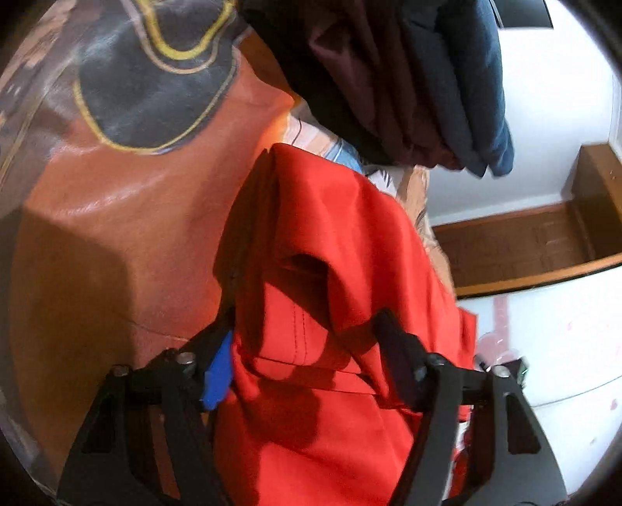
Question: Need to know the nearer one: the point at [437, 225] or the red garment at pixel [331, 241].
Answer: The red garment at pixel [331, 241]

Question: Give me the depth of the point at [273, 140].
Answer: ~0.146 metres

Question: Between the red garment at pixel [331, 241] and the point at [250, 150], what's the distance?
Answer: ~0.078 metres

